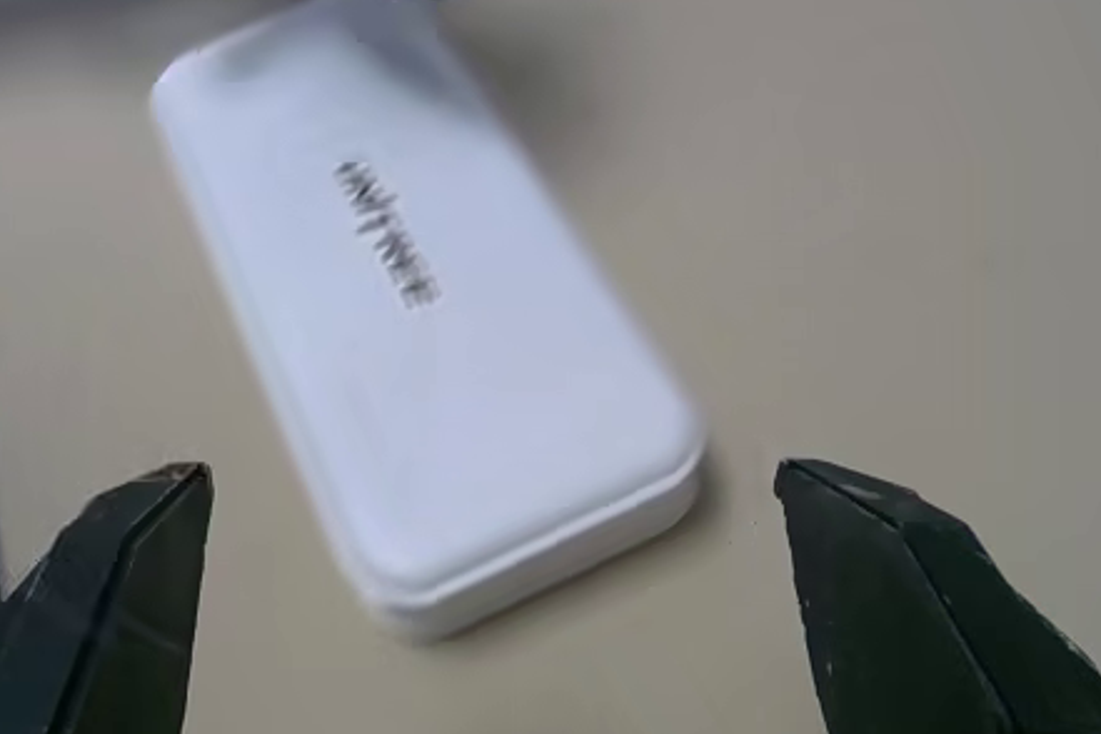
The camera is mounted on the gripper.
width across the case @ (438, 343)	9.3cm
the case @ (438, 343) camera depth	26.0cm
